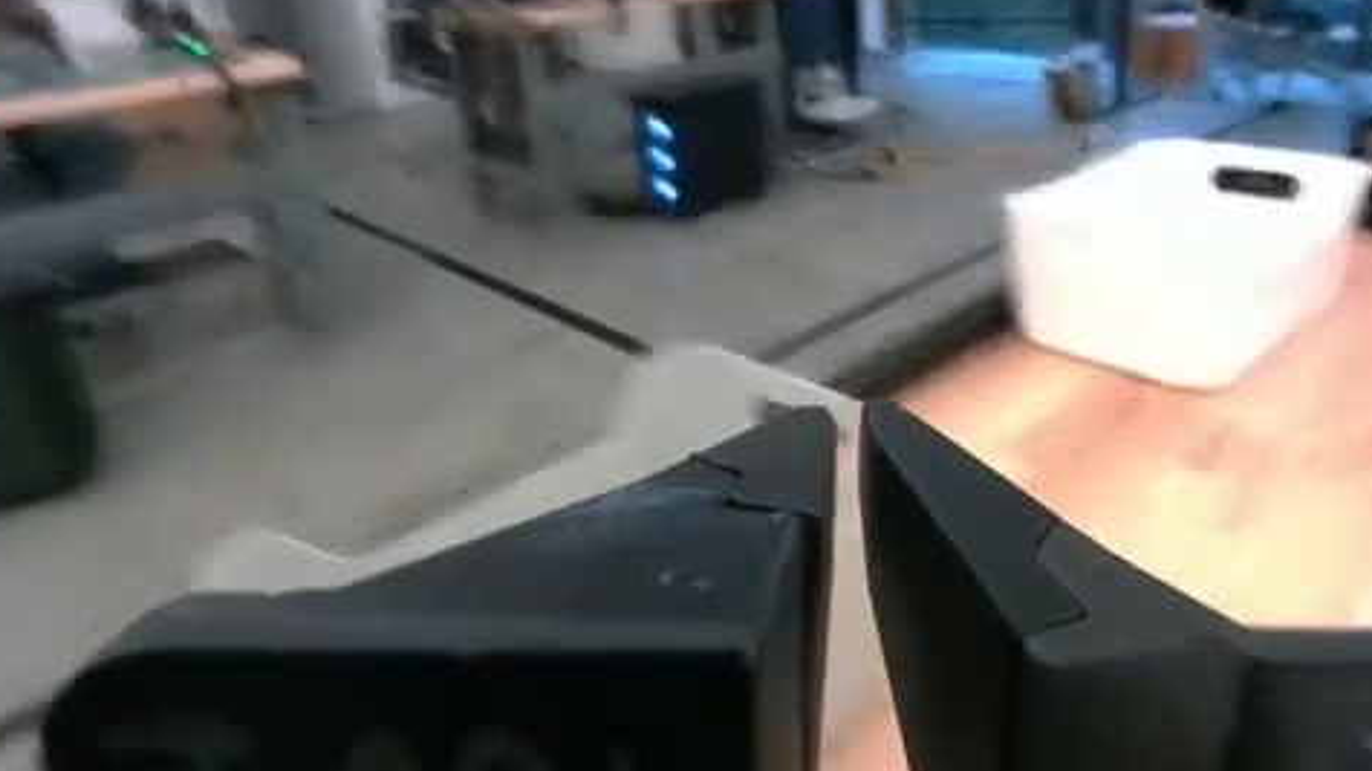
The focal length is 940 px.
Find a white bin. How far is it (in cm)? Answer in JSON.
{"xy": [1171, 272], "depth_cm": 46.1}
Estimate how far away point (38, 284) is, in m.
2.060
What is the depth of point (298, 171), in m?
2.669
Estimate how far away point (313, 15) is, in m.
4.492
